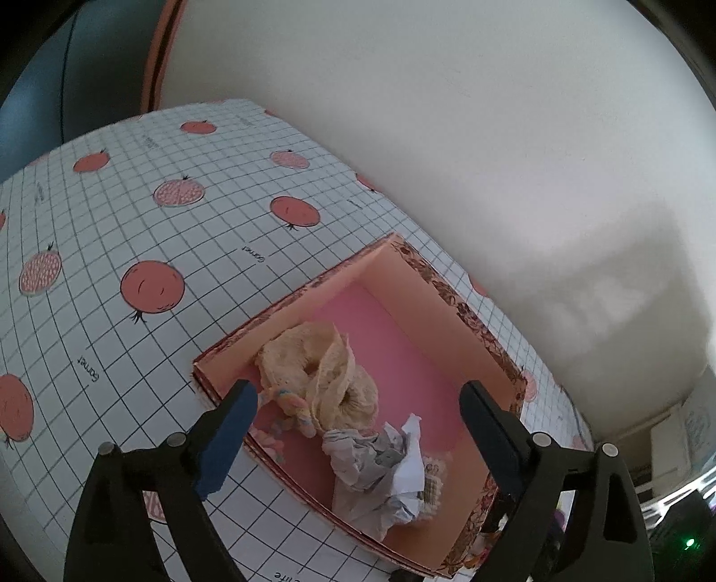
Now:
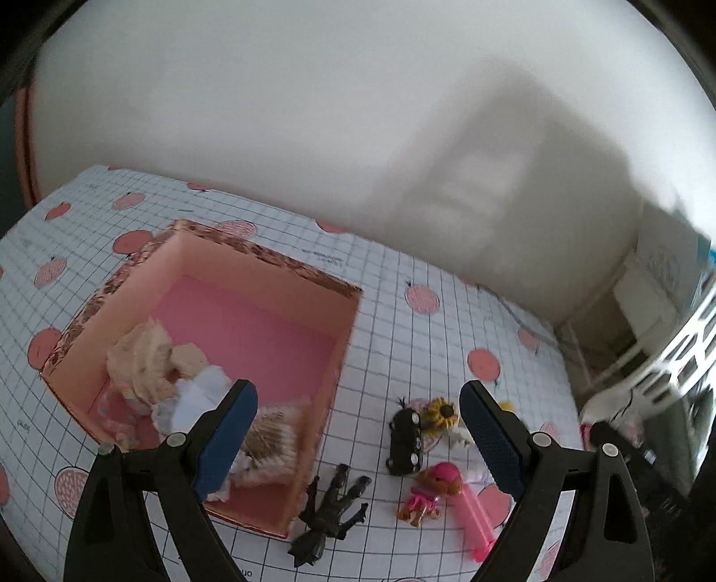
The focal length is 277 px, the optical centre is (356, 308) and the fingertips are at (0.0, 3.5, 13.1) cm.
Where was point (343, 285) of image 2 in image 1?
[516, 372]
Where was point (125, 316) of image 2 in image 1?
[302, 311]
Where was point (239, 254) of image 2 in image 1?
[440, 301]
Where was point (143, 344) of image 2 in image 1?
[332, 361]
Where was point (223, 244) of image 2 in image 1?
[430, 284]
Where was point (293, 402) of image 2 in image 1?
[441, 456]
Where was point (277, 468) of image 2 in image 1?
[424, 514]
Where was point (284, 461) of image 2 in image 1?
[431, 509]
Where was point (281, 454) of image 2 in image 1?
[432, 503]
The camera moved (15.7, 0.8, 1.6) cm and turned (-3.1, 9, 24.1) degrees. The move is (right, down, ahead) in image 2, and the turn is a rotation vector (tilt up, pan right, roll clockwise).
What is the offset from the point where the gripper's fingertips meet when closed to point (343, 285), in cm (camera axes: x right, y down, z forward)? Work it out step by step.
Same point in image 1: (516, 372)
Lens distortion: too large to triangulate
Depth by eye ≈ 27.6 cm
Right of the camera = (x - centre x) × depth / focal length = (343 - 356) × 27.6 / 277 = -1.3 cm
Down from the camera = (y - centre y) × depth / focal length = (285 - 308) × 27.6 / 277 = -2.3 cm
From the fingertips = (right, down, depth) - fingertips = (-1.3, -2.3, 27.6) - (0.0, 3.5, 13.1) = (-1.3, -5.8, 14.5) cm
Between the fingers? no
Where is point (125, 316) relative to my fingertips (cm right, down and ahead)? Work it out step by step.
Same point in image 1: (302, 311)
Lens distortion: too large to triangulate
Depth by eye ≈ 20.6 cm
Right of the camera ≈ -23.3 cm
Down from the camera ≈ 0.8 cm
From the fingertips = (right, down, depth) - fingertips = (-23.3, 0.8, 20.6) - (0.0, 3.5, 13.1) = (-23.3, -2.7, 7.5) cm
Between the fingers? no
